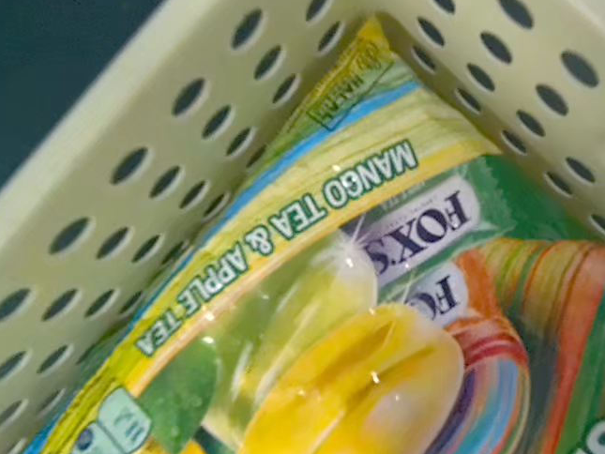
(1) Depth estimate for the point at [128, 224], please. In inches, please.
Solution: 5.0 inches.
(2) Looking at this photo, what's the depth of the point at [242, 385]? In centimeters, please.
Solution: About 13.4 centimeters.
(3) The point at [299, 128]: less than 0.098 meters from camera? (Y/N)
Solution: N
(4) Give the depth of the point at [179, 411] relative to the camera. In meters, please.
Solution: Looks like 0.136 meters.
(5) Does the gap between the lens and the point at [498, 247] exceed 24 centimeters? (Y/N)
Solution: N
